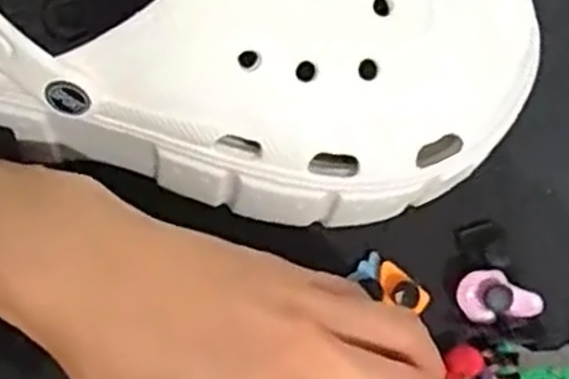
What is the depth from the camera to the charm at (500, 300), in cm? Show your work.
Opposite edges: (457, 305), (539, 294)
True size across the line of sight ≈ 3.4 cm
Size in the image = √((539 − 457)² + (305 − 294)²) = 83 px
Focal length ≈ 830 px
Depth = focal length × true size ÷ size in the image = 830 × 3.4 ÷ 83 = 34.0 cm
